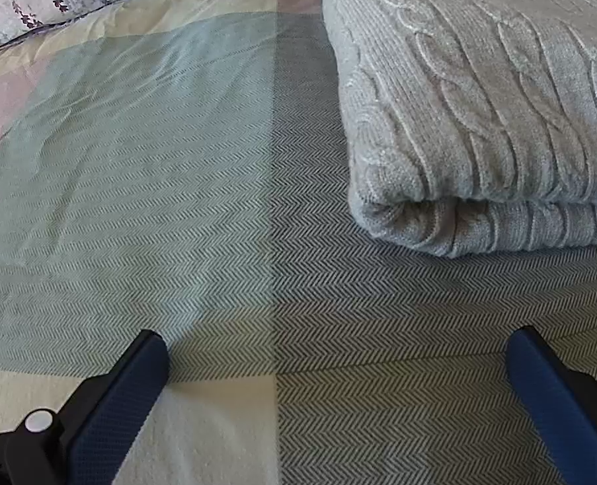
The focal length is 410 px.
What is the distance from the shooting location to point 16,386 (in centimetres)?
11.8

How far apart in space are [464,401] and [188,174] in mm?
136

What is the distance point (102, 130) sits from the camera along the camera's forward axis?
19.4 centimetres

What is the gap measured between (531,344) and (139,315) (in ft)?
0.403

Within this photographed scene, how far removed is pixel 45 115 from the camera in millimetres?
209

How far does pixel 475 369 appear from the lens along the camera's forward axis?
11.0 cm

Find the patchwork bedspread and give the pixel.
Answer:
(110,187)

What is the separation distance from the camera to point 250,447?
105 mm

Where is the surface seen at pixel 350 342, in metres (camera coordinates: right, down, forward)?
(0.015, 0.030, 0.120)

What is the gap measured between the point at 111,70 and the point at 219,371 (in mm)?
211

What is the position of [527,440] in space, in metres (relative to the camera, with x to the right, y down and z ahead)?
(0.065, 0.059, 0.095)

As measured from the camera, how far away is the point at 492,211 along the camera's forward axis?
122mm

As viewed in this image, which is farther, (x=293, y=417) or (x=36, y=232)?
(x=36, y=232)

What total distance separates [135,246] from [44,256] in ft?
0.152

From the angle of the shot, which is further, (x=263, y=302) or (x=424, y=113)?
(x=263, y=302)

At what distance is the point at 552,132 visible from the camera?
0.331 feet

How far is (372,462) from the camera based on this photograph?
99 millimetres

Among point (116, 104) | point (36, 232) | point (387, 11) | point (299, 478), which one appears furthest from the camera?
point (116, 104)

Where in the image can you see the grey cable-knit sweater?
(553, 108)
